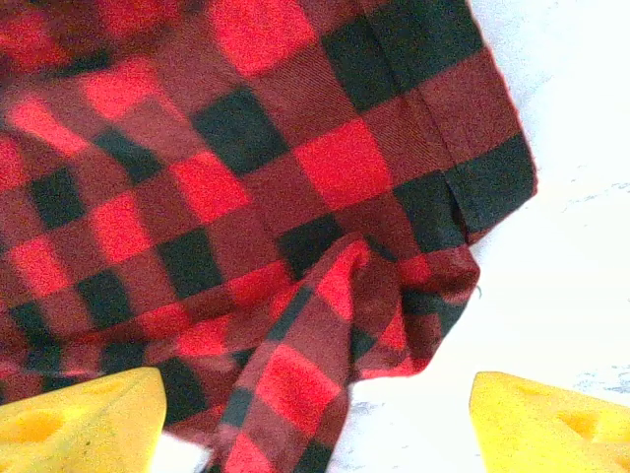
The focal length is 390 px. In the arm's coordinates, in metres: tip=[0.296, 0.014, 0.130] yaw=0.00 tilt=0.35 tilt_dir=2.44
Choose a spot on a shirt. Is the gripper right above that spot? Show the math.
Shirt: at (250, 187)
Spot straight below the gripper: (376, 268)
Gap right in the picture ≈ -0.077 m
Gap up in the picture ≈ 0.038 m
Picture right, in the arm's axes = (cos(yaw), sin(yaw)) = (cos(0.00), sin(0.00)) = (1.000, 0.000)
Picture up, in the arm's axes = (-sin(yaw), cos(yaw)) = (0.000, 1.000)
Move = gap right × picture right + gap up × picture up = -0.077 × (1.000, 0.000) + 0.038 × (0.000, 1.000) = (-0.077, 0.038) m
Goal = tip + move = (0.296, 0.014) + (-0.077, 0.038) = (0.219, 0.052) m
Distance to move = √((-0.077)² + 0.038²) = 0.086 m
Lined up (within 0.02 m)? 0.086 ≥ 0.02, so no
